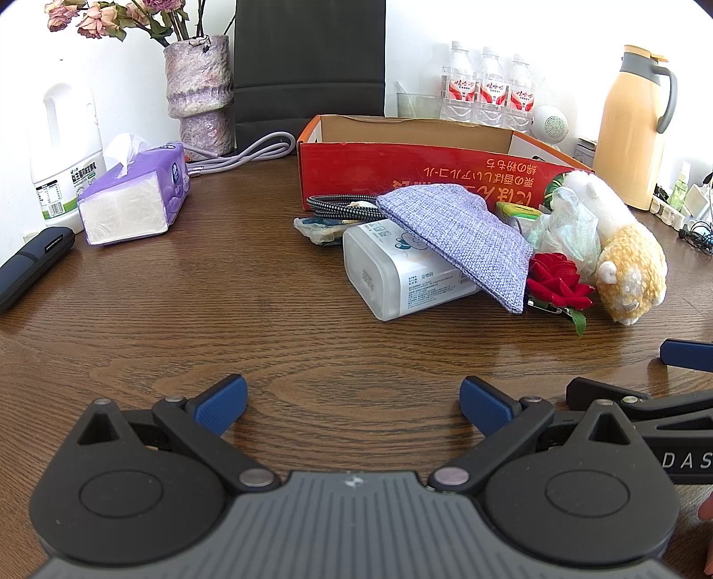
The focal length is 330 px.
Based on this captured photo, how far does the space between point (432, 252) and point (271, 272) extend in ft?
0.39

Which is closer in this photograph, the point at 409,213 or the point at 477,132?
the point at 409,213

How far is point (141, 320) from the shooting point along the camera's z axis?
7.64 inches

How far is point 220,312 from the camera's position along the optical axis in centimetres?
20.3

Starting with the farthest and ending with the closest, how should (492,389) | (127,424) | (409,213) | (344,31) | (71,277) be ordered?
(344,31)
(71,277)
(409,213)
(492,389)
(127,424)

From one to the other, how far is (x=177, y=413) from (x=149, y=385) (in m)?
0.10

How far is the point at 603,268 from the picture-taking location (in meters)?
0.18

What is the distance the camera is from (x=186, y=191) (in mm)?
369

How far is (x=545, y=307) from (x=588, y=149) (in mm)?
601

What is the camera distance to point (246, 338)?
0.18 m

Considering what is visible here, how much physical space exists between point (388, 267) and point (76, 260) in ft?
1.07

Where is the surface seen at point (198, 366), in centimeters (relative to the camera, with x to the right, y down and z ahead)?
(-8.7, 3.8, 16.7)

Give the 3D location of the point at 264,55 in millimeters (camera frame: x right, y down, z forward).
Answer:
(-150, -400, 426)

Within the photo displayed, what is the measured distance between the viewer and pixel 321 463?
0.418 feet

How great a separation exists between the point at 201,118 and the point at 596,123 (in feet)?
2.77

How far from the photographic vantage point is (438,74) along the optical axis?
1.731 feet

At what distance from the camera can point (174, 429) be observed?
7.3cm

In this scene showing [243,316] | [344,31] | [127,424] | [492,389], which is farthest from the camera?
[344,31]

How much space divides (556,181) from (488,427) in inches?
11.71

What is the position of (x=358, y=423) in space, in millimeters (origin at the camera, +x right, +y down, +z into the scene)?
(1, 57, 144)

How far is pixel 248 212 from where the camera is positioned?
0.33 metres

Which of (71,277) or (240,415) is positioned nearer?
(240,415)

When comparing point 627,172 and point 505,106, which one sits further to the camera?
point 505,106
